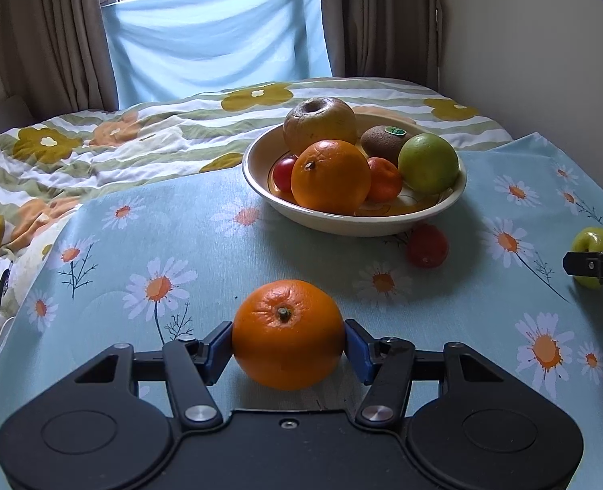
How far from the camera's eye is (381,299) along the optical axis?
18.8cm

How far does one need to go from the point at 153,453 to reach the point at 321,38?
5.384 ft

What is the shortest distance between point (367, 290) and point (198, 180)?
0.216 metres

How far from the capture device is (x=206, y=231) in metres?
0.246

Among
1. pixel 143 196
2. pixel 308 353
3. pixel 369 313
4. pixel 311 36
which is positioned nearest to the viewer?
pixel 308 353

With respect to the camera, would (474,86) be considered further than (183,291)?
Yes

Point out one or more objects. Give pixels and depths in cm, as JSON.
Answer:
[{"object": "small red fruit", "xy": [427, 245], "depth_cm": 19.4}, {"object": "cream bowl", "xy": [354, 222], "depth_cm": 18.8}, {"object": "flowered quilt", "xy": [93, 150], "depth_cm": 88.0}, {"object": "light blue daisy cloth", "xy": [174, 238], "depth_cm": 24.3}]

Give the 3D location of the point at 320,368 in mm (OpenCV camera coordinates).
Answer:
(9, 54, 124)

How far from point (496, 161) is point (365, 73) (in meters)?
1.252

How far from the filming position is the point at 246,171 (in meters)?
0.240

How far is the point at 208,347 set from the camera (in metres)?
0.107

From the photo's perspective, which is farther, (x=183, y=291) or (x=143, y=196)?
(x=143, y=196)

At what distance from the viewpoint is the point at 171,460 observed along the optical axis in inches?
1.70

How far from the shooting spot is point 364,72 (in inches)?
51.51

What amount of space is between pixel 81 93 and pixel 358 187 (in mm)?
1603

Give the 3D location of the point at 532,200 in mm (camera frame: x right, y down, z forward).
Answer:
(258, -53, 257)

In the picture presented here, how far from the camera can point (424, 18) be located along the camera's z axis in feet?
3.442

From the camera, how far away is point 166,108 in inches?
39.13
